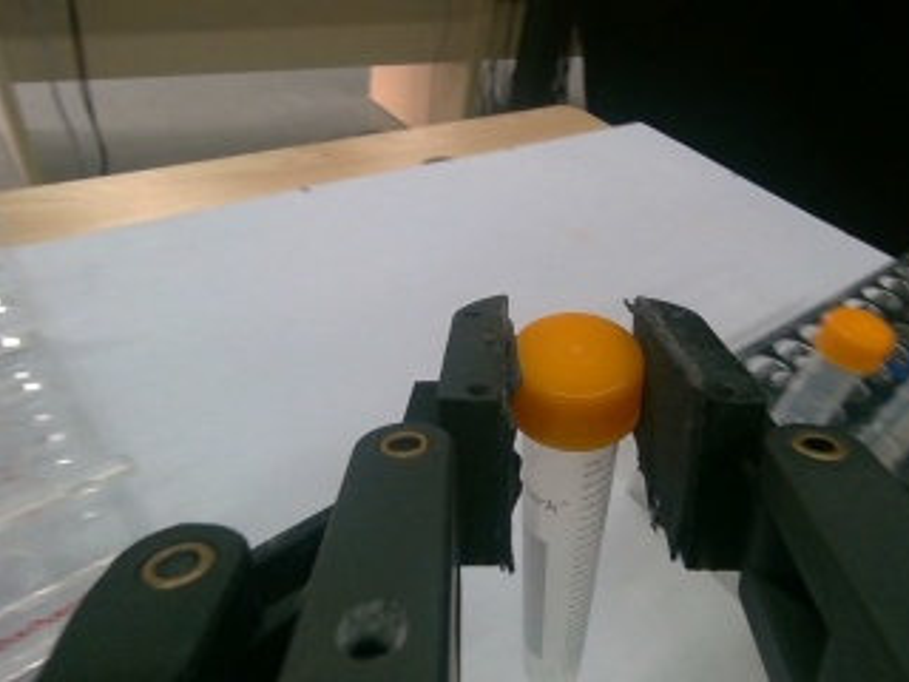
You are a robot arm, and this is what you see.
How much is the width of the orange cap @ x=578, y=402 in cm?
1.7 cm.
